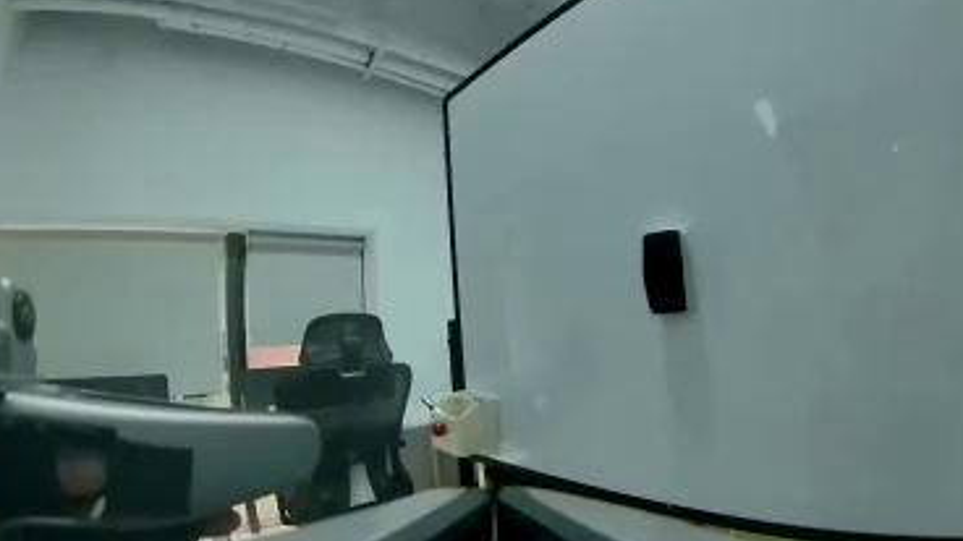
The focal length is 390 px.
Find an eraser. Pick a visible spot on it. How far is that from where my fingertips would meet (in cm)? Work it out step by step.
Where the fingertips would meet: at (461, 479), depth: about 10.7 cm
Eraser: at (663, 270), depth: about 49.0 cm
Forward = object depth - fingertip depth = 49.0 - 10.7 = 38.3 cm
Right of the fingertips: about 23.9 cm
Down from the fingertips: about -8.4 cm
Straight-line distance = sqrt(forward^2 + right^2 + down^2) = sqrt(38.3^2 + 23.9^2 + (-8.4)^2) = 45.9 cm
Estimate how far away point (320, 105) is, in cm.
226.0
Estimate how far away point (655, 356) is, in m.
0.52
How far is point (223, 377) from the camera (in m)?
1.91
